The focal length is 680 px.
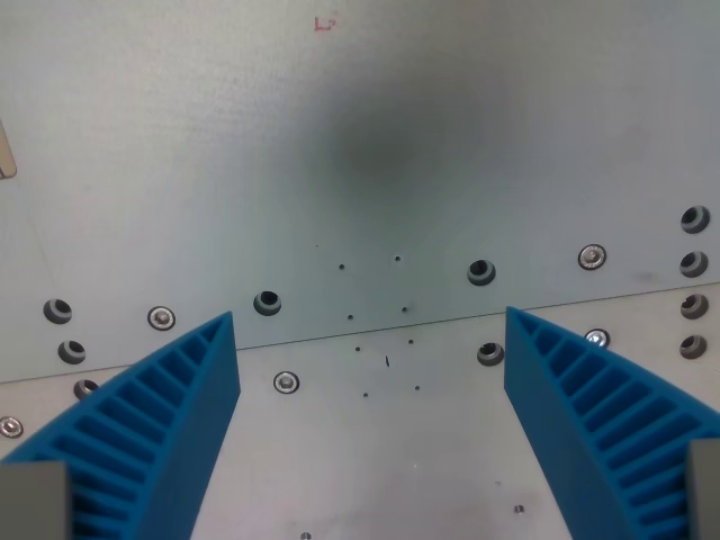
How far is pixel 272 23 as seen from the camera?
1.241 ft

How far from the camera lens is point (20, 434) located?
48.6cm

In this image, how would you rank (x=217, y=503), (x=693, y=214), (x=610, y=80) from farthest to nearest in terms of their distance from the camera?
(x=217, y=503) → (x=693, y=214) → (x=610, y=80)

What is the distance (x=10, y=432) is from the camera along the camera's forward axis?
0.48 m

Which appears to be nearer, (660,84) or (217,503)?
(660,84)

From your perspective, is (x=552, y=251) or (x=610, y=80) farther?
(x=552, y=251)

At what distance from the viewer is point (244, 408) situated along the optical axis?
47.2cm

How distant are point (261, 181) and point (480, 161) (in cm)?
13.3

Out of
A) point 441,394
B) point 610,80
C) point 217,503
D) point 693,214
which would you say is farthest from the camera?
point 217,503

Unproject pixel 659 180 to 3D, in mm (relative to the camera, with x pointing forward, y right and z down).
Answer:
(416, 180, -59)

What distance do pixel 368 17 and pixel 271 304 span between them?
18.5 centimetres

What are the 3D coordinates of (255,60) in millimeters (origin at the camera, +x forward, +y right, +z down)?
(385, -61, -122)

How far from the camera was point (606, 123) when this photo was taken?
1.320 feet

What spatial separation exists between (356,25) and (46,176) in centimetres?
20.4

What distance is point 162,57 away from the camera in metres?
0.39

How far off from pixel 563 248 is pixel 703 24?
0.15 meters

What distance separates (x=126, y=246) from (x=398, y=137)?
0.599ft

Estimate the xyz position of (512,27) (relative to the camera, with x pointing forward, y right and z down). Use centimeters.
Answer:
(38.1, 8.3, -13.9)

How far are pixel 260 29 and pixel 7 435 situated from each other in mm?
334

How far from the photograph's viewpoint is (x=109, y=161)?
407mm

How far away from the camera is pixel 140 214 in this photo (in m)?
0.42

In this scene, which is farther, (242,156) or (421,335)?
(421,335)

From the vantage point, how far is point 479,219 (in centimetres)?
42.3
